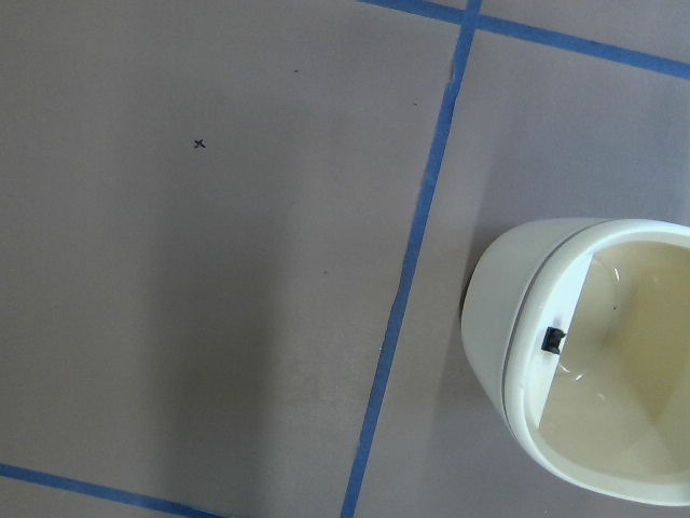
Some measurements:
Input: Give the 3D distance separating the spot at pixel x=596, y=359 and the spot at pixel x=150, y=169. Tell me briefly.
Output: Straight line: 35.7 centimetres.
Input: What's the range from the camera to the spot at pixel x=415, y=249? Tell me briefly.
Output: It's 36.6 centimetres away.
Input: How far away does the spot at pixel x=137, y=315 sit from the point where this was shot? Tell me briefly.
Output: Somewhere near 37.1 centimetres.
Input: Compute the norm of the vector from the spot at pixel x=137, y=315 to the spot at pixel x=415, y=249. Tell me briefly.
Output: Somewhere around 21.2 centimetres.
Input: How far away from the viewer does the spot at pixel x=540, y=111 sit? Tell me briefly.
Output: Estimated at 35.5 centimetres.
